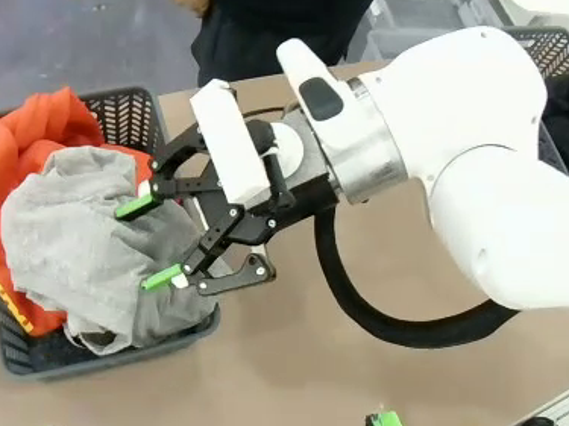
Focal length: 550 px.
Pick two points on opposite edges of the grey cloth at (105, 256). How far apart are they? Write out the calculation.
True size ~ 20.2 cm
Opposite edges: (28, 176), (179, 331)
Size in pixels = sqrt((179 - 28)**2 + (331 - 176)**2) = 216 px
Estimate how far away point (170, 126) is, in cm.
74.4
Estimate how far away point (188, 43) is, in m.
1.857
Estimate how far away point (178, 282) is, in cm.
42.9
